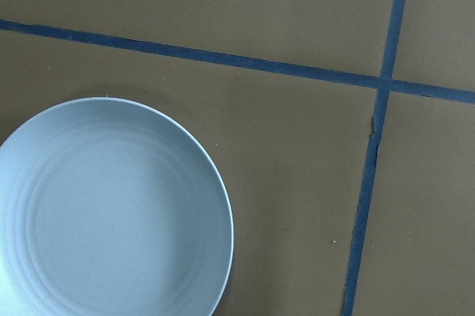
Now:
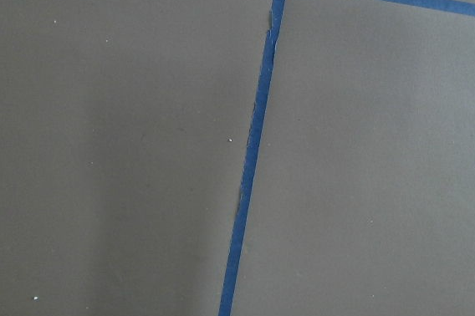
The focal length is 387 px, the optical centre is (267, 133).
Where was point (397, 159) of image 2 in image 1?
out of view
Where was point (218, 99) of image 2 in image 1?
[322, 201]
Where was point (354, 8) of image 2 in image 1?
[456, 113]
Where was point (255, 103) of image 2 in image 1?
[358, 205]
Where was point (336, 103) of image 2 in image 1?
[440, 206]
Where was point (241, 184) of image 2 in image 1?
[345, 285]
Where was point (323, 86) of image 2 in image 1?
[426, 189]
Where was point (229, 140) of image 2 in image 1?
[333, 242]
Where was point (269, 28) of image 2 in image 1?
[372, 132]
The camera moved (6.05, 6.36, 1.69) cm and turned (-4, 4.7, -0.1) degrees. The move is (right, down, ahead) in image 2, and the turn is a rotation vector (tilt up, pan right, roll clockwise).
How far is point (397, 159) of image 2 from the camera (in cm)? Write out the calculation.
In image 1: out of view, so can't triangulate
Depth: about 32.4 cm
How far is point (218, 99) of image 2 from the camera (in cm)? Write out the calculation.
In image 1: (322, 201)
Lens distortion: small
With the camera's turn undone = (322, 201) rotated by (4, -4.7, 0.1) degrees = (289, 173)
Parallax in y = 173 - 99 = 74 px
Pixels from centre = 173 - 133 = 40 px
Depth = (focal length * move down - pixels from centre * move ahead) / parallax = (387 * 6.36 - 40 * 1.69) / 74 = (2461.32 - 67.6) / 74 = 2393.72 / 74 = 32.3 cm
